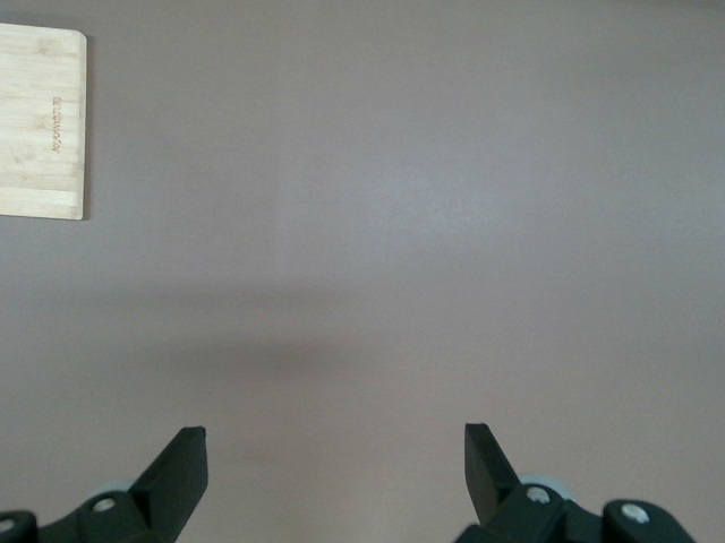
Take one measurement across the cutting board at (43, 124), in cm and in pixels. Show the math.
True span ≈ 23.8 cm
Opposite edges: (43, 28), (43, 216)
Span in the image = 216 − 28 = 188 px
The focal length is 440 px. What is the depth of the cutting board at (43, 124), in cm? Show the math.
Distance from the camera = focal length × true span ÷ span in the image = 440 × 23.8 ÷ 188 = 55.7 cm
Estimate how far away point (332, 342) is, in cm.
60.5
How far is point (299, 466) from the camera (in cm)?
61.8
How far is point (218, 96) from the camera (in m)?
0.575
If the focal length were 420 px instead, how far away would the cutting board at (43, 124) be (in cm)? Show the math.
Distance from the camera = focal length × true span ÷ span in the image = 420 × 23.8 ÷ 188 = 53.2 cm
